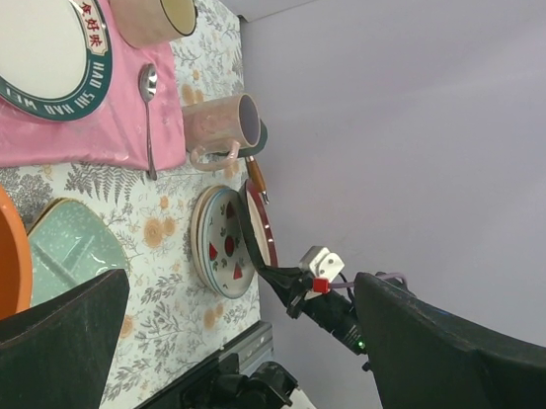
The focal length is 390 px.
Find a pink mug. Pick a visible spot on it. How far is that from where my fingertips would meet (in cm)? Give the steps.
Where the fingertips would meet: at (239, 278), depth ≈ 14.9 cm
Pink mug: at (223, 124), depth ≈ 60.7 cm
Forward = object depth - fingertip depth = 60.7 - 14.9 = 45.8 cm
Right of the fingertips ≈ -2.9 cm
Down from the fingertips ≈ -18.5 cm
Straight-line distance = sqrt(forward^2 + right^2 + down^2) = sqrt(45.8^2 + (-2.9)^2 + (-18.5)^2) = 49.5 cm
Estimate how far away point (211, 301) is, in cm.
72.5
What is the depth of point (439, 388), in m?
0.08
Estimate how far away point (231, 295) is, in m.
0.72
